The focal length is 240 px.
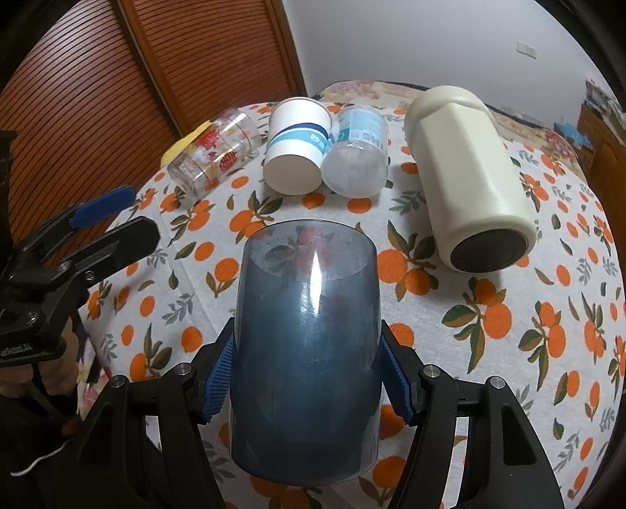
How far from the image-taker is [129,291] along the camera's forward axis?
0.662ft

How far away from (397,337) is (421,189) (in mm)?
137

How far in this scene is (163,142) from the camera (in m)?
0.671

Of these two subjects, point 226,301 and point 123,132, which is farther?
point 123,132

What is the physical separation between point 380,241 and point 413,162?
114 millimetres

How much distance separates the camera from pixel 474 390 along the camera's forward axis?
0.061 meters

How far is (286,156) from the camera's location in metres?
0.180

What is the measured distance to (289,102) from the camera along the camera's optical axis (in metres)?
0.206

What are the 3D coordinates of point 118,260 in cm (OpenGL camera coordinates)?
(-8.2, 0.0, -8.2)

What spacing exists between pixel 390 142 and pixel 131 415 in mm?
312

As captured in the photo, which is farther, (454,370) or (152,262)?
(152,262)

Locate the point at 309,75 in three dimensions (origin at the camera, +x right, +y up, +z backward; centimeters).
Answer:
(2.7, 180.3, -186.1)

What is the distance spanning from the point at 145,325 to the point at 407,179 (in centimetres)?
27.7

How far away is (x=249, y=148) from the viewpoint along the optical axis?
260mm

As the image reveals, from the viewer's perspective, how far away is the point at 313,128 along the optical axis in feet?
0.637

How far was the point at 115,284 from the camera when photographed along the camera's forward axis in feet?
0.700

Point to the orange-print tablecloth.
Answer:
(508, 352)

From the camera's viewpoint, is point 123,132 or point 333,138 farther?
point 123,132
